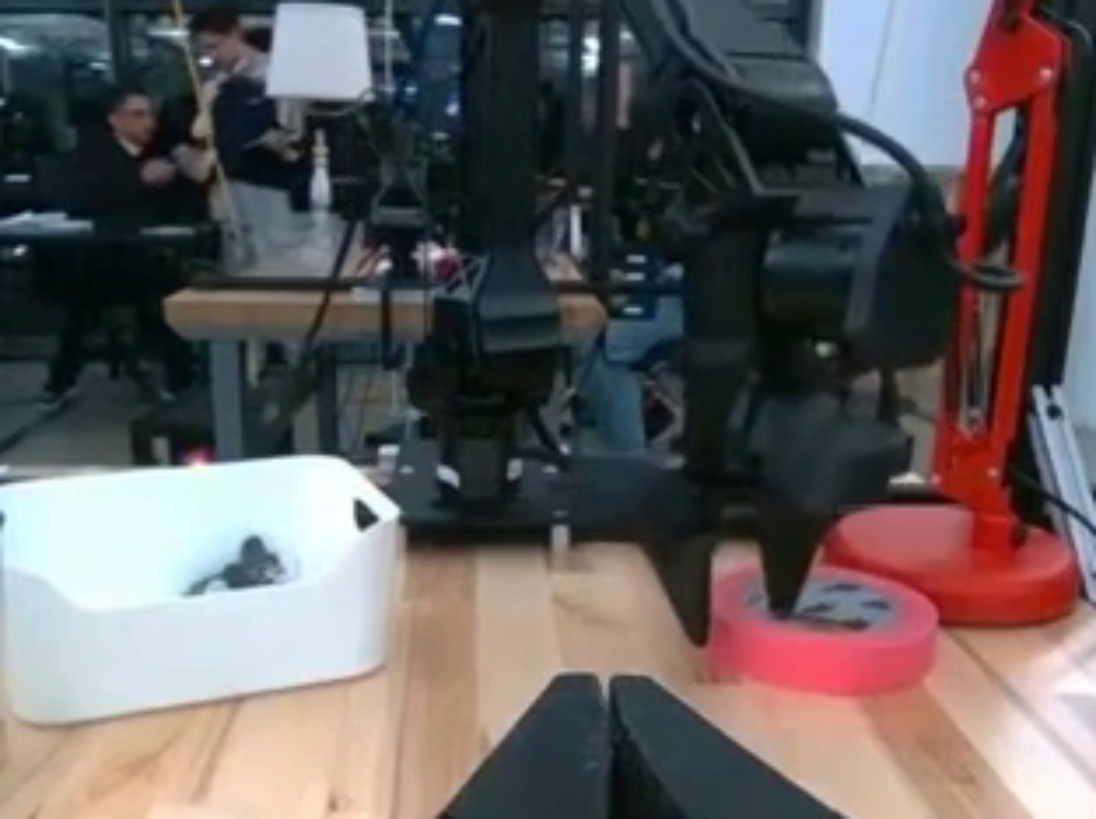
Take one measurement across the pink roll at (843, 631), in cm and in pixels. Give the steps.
Real span ~ 11.0 cm
Edge pixels: (711, 619), (935, 640)
Span in pixels = sqrt((935 - 711)**2 + (640 - 619)**2) = 225 px
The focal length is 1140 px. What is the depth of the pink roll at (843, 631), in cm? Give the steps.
Distance from the camera = focal length * real span / span in pixels = 1140 * 11.0 / 225 = 55.7 cm
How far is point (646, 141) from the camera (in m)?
0.55
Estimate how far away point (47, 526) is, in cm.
60.2
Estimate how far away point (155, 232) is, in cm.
393.8
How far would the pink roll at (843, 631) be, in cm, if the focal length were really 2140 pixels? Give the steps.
Distance from the camera = focal length * real span / span in pixels = 2140 * 11.0 / 225 = 104.6 cm
